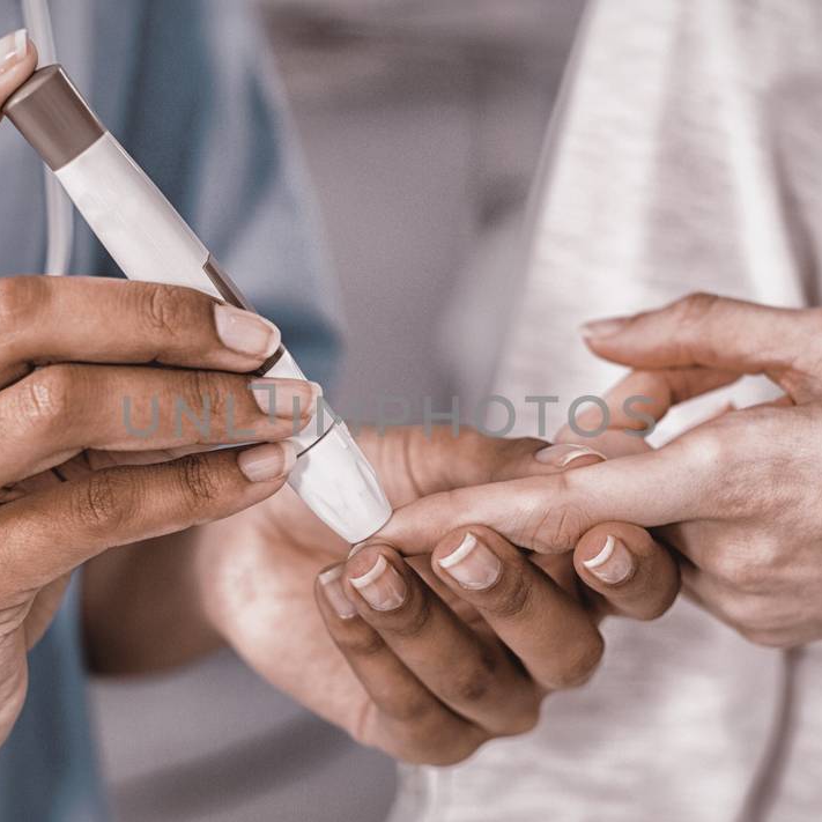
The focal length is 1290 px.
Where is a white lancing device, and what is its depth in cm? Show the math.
Position in the image: (186, 265)
Opposite edges: (27, 80), (378, 528)
Size in the image = √((378 − 27)² + (528 − 80)²) = 569 px
Actual size ≈ 10.8 cm
Distance from the camera = focal length × actual size ÷ size in the image = 1290 × 10.8 ÷ 569 = 24.5 cm
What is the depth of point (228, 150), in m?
0.370
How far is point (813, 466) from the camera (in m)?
0.310
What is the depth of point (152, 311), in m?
0.232
